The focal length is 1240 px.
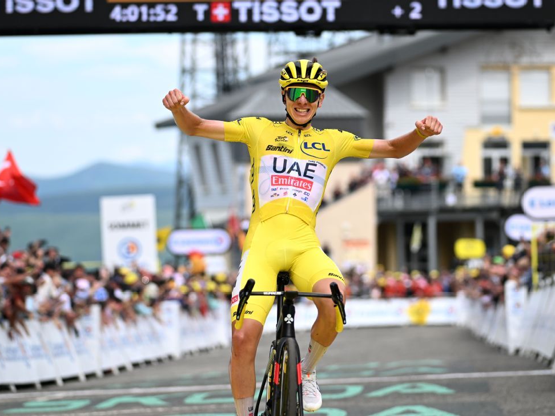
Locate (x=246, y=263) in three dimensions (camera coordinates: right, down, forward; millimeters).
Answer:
(-194, 351, 7902)

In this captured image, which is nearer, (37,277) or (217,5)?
(217,5)

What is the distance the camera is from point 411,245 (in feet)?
199

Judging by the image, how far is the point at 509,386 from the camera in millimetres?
13463

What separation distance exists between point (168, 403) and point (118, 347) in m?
9.37

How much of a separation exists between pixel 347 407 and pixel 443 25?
597cm

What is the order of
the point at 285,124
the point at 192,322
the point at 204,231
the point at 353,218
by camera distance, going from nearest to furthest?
1. the point at 285,124
2. the point at 192,322
3. the point at 204,231
4. the point at 353,218

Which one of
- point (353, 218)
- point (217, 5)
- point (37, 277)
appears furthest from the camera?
point (353, 218)

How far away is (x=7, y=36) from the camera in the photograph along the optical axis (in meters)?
15.7

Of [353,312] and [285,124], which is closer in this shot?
[285,124]

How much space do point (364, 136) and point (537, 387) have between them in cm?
4736

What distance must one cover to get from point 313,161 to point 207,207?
198 ft

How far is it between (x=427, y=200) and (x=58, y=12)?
4290cm

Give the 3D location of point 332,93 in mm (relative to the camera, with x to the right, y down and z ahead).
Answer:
(2623, -5493, 59796)

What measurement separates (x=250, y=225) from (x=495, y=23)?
26.7ft

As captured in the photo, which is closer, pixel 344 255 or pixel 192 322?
pixel 192 322

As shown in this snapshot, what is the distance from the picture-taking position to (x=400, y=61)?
6099 centimetres

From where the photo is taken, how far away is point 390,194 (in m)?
57.5

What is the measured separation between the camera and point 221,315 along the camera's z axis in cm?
3352

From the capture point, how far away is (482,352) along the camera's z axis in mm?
22132

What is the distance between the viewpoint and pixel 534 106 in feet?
203

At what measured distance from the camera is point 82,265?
2177 centimetres

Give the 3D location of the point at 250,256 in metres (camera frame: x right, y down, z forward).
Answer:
(-0.17, 0.31, 7.94)
